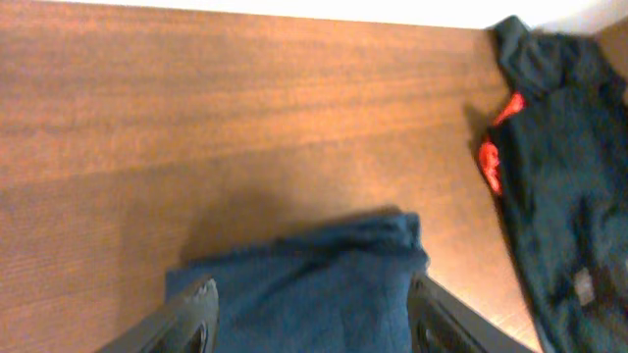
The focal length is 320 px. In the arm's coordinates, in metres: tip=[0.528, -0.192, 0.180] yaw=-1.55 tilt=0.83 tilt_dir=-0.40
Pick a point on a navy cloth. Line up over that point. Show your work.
Navy cloth: pixel (312, 288)
Spot straight below the gripper: (219, 276)
Error right in the picture ≈ 0.077 m
Error up in the picture ≈ -0.011 m
Picture right, in the arm's axes = (cos(yaw), sin(yaw)) = (cos(-1.55), sin(-1.55)) = (0.021, -1.000)
Picture up, in the arm's axes = (-sin(yaw), cos(yaw)) = (1.000, 0.021)
Move = error right * picture right + error up * picture up = 0.077 * (0.021, -1.000) + (-0.011) * (1.000, 0.021) = (-0.009, -0.077) m
Target = tip + move = (0.528, -0.192) + (-0.009, -0.077) = (0.519, -0.269) m
Length of the move = sqrt((-0.009)^2 + (-0.077)^2) = 0.078 m
Lined up to begin with (within 0.02 m)? 0.078 >= 0.02, so no
